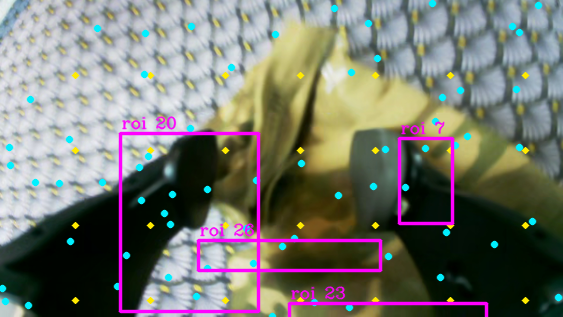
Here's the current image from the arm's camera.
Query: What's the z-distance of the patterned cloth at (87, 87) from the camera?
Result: Approximately 209 millimeters
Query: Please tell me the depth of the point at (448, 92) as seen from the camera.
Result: Approximately 158 millimeters
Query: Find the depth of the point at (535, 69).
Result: Approximately 153 millimeters
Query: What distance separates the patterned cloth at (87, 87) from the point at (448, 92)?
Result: Approximately 289 millimeters
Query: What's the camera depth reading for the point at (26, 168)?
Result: Approximately 213 millimeters
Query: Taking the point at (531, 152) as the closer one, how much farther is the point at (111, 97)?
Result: Approximately 56 millimeters
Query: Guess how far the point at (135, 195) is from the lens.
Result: Approximately 67 millimeters
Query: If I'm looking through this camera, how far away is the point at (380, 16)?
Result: Approximately 170 millimeters
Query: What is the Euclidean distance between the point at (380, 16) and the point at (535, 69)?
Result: Approximately 107 millimeters
